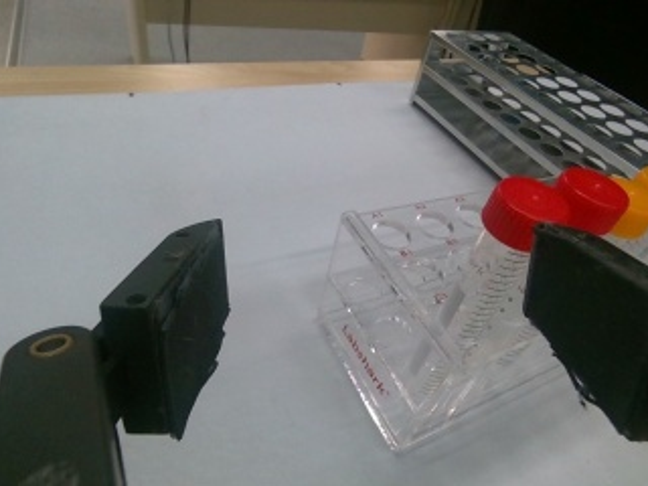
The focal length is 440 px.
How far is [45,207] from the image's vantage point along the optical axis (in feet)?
0.853

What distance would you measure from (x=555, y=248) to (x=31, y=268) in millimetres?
242

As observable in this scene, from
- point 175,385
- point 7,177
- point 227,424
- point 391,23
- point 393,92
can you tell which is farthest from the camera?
point 391,23

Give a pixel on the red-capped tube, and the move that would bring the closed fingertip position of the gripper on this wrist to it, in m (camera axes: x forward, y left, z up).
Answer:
(519,209), offset (0.001, -0.038, 0.011)

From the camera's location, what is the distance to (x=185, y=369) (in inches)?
3.03

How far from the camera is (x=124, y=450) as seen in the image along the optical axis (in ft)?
0.568

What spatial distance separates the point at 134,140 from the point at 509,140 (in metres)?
0.288

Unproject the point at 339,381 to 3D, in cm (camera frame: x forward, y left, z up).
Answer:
(21.0, -0.7, -6.6)

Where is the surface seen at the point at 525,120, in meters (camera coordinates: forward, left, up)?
(0.335, -0.156, 0.095)

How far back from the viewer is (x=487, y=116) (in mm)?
359

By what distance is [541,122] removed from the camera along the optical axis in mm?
323

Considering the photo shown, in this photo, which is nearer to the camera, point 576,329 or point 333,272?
point 576,329

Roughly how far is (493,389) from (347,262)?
98 millimetres

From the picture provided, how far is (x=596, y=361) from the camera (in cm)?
7.8

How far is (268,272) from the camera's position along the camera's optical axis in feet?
0.829

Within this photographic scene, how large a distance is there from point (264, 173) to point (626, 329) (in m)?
0.274

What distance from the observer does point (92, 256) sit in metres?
0.240

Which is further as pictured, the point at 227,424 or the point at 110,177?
the point at 110,177
